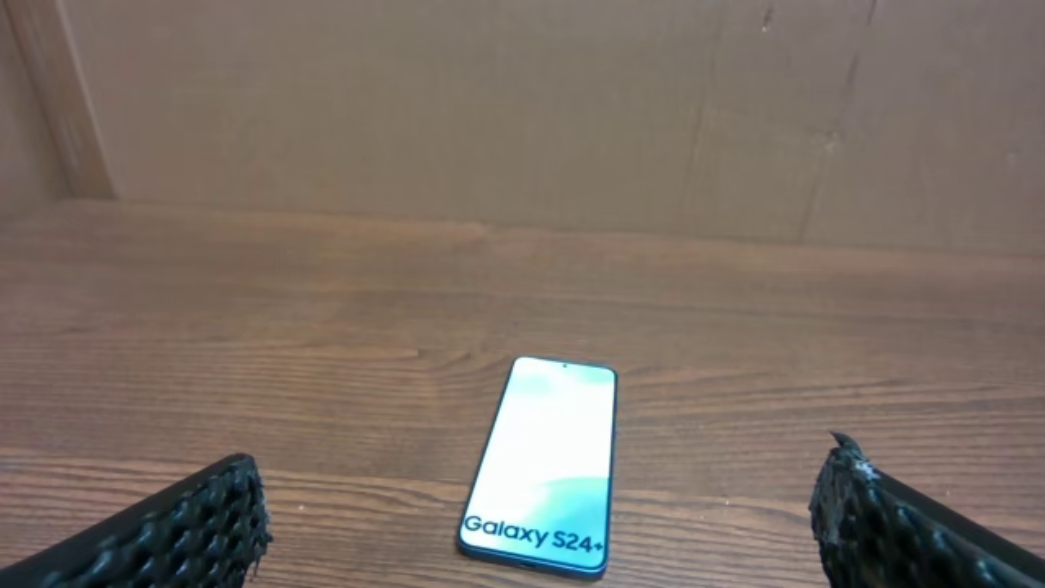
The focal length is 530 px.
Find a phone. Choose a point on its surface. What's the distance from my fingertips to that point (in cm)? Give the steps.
Where the fingertips would meet: at (518, 483), depth ≈ 9.5 cm
Phone: at (534, 520), depth ≈ 27.1 cm
Ahead = object depth - fingertip depth = 27.1 - 9.5 = 17.6 cm
Right of the fingertips ≈ 0.7 cm
Down from the fingertips ≈ 8.1 cm
Total distance = √(ahead² + right² + down²) = √(17.6² + 0.7² + 8.1²) = 19.4 cm
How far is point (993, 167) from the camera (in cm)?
56.8
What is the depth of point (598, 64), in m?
0.533
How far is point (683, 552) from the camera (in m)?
0.268
